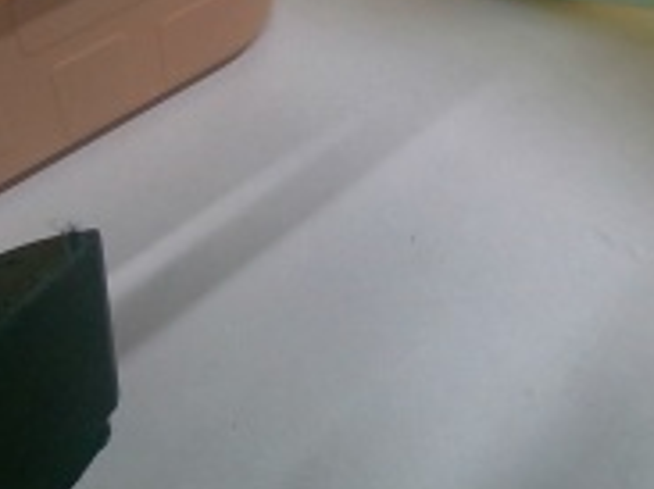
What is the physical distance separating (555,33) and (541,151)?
0.145 ft

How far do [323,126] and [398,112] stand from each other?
19 millimetres

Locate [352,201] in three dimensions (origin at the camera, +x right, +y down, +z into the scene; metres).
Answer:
(0.006, -0.010, 0.171)

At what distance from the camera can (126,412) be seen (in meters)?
0.14

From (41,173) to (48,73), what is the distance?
29 mm

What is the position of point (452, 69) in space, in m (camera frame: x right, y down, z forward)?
(0.032, -0.045, 0.195)

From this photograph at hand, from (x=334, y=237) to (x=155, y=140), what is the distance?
0.153ft

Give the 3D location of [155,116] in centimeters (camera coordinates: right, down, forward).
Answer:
(-3.8, -3.0, 18.1)

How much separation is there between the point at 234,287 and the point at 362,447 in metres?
0.04

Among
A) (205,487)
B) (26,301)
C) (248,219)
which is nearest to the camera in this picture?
(26,301)

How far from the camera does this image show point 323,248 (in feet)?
0.54

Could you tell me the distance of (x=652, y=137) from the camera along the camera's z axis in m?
0.18

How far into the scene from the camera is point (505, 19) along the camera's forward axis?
20.7cm

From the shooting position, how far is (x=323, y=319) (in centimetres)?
15.4

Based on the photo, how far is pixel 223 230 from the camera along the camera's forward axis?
6.49 inches

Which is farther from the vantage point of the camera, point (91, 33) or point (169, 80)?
point (169, 80)

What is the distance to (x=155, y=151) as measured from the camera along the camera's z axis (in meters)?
0.17

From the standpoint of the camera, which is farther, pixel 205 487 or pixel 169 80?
pixel 169 80

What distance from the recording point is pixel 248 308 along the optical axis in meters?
0.15

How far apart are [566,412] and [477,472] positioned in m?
0.02

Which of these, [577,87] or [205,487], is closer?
[205,487]

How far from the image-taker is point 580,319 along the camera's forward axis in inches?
6.14

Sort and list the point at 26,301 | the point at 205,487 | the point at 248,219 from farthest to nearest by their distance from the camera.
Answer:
the point at 248,219, the point at 205,487, the point at 26,301
